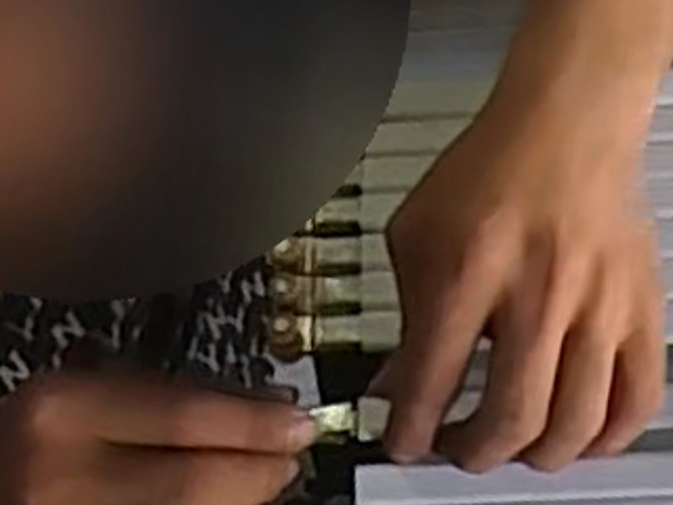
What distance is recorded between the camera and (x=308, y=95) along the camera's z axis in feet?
1.80

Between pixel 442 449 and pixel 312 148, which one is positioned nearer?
pixel 442 449

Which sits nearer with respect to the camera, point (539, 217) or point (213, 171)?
point (539, 217)

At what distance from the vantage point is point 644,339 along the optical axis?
1.475ft

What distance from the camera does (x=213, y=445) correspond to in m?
0.46

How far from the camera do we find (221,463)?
18.18 inches

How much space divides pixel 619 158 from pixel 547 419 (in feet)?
0.31

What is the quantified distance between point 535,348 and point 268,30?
182mm

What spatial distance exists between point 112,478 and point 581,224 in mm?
174

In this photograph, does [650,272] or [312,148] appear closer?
[650,272]

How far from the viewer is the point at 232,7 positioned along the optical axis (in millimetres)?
529

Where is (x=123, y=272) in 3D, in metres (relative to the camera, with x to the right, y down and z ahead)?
(-0.083, 0.008, 0.534)

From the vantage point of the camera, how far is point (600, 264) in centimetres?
43.6

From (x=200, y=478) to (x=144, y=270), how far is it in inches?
4.27

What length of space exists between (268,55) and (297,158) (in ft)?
0.14

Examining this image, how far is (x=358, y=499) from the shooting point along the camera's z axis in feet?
1.57

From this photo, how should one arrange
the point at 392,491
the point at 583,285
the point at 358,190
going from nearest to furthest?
the point at 583,285 < the point at 392,491 < the point at 358,190

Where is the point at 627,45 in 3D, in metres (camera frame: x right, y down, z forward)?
(0.105, -0.075, 0.494)

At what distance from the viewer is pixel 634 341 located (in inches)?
17.67

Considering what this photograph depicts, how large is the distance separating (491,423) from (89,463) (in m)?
0.13

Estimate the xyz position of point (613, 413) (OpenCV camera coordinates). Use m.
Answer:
(0.091, 0.053, 0.449)

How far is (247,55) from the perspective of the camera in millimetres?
537

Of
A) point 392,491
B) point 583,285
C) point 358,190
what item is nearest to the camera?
point 583,285
